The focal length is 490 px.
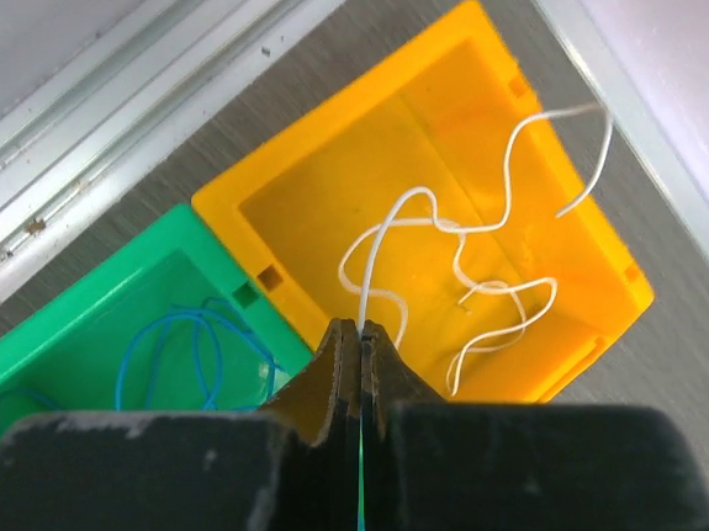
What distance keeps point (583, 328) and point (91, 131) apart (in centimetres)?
25.9

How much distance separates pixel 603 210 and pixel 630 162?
34 mm

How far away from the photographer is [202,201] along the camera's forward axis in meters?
0.151

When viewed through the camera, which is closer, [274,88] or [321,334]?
[321,334]

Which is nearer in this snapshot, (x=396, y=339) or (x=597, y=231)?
(x=597, y=231)

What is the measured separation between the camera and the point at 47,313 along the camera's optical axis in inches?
5.67

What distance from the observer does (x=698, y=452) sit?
1.009ft

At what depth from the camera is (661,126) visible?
0.288m

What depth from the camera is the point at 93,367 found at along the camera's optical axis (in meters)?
0.215

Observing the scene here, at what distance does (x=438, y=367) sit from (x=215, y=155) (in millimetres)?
154

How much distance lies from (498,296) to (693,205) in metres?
0.149

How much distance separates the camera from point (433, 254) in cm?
25.1

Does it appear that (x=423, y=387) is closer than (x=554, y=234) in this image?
Yes

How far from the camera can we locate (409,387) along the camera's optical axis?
0.092m

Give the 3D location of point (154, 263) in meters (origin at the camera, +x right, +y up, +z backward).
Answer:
(-0.063, 0.001, -0.153)

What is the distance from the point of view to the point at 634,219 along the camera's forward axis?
0.282 metres

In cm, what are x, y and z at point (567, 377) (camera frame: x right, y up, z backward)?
(10.3, -5.4, -22.8)

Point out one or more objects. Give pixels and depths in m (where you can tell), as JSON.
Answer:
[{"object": "blue cable", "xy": [120, 373]}, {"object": "orange bin", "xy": [345, 148], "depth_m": 0.236}, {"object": "thin white cable", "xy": [364, 299]}, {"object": "green bin", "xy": [73, 346]}]
